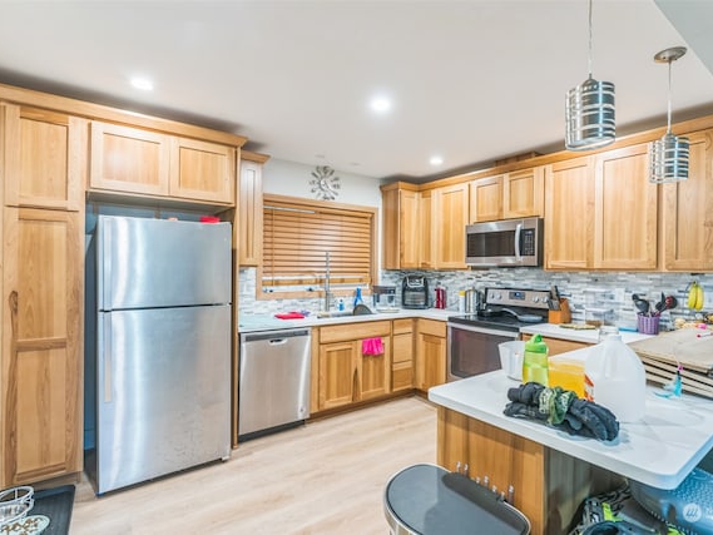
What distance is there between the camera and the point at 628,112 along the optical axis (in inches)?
103

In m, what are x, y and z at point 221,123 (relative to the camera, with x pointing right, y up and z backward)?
(-0.99, 1.07, -3.02)

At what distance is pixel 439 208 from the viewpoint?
169 inches

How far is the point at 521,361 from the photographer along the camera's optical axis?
153cm

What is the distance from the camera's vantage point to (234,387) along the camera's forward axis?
3.03m

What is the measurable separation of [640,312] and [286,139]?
3066 millimetres

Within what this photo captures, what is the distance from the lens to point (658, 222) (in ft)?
8.64

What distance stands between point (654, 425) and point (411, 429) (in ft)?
8.08

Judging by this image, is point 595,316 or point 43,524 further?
point 595,316

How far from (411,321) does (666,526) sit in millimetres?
3125

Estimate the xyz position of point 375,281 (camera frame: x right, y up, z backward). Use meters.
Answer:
(0.23, -0.16, -4.68)

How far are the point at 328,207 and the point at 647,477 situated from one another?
3731 mm

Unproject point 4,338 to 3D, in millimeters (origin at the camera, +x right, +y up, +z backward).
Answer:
(-1943, -395, -2314)

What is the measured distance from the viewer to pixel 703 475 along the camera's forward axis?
1.16 m

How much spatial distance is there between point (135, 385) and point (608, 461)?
8.28ft

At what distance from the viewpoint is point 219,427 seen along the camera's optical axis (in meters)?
2.83

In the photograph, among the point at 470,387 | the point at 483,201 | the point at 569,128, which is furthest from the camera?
the point at 483,201

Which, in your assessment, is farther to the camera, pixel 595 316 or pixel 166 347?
pixel 595 316

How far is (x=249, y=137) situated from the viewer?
3325mm

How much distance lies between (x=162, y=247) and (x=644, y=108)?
325cm

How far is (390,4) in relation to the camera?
5.30 feet

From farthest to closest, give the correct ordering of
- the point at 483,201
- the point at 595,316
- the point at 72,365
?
the point at 483,201 > the point at 595,316 > the point at 72,365

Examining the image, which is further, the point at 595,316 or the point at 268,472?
the point at 595,316
